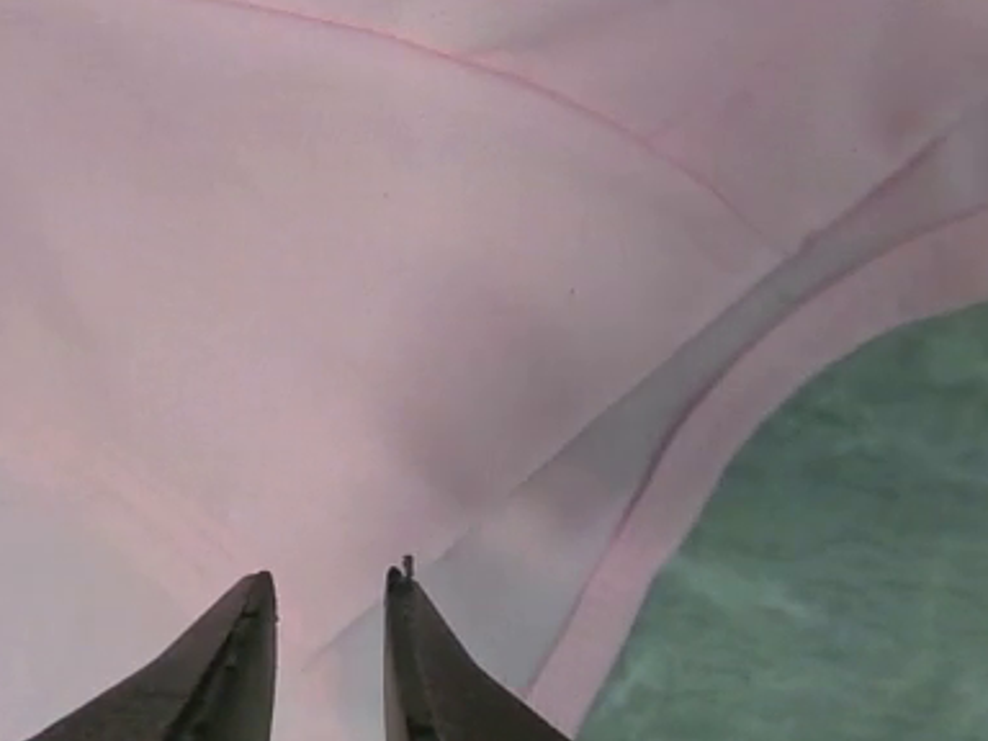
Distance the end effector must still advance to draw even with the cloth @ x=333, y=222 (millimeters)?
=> 63 millimeters
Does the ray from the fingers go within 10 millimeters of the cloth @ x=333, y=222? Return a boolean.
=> false
